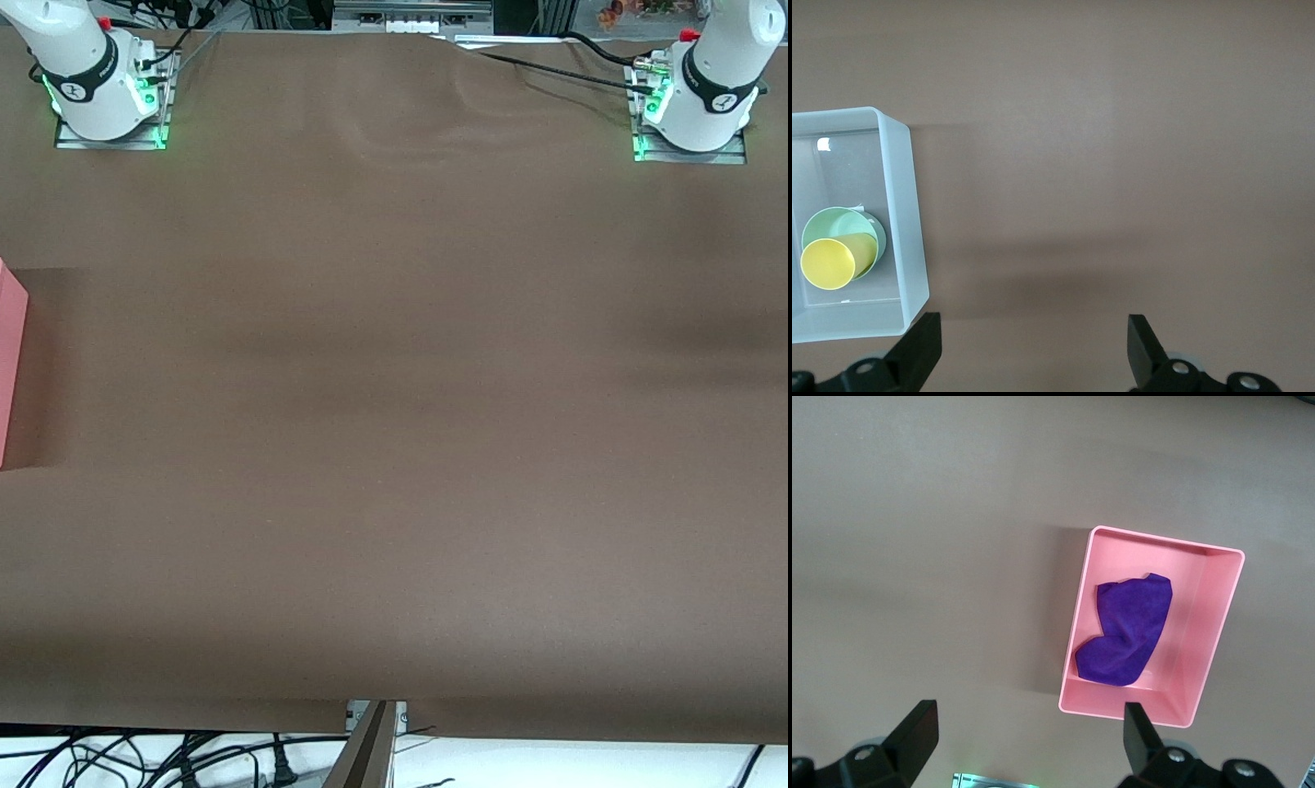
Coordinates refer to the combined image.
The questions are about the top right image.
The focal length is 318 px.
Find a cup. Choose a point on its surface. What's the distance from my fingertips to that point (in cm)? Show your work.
Where the fingertips would meet: at (1035, 319), depth ≈ 16.4 cm
Cup: at (829, 263), depth ≈ 43.6 cm
Forward = object depth - fingertip depth = 43.6 - 16.4 = 27.2 cm
Right of the fingertips ≈ -30.5 cm
Down from the fingertips ≈ 2.7 cm
Straight-line distance = √(forward² + right² + down²) = √(27.2² + (-30.5)² + 2.7²) = 41.0 cm
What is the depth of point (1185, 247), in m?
0.539
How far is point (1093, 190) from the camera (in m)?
0.530
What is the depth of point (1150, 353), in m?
0.115
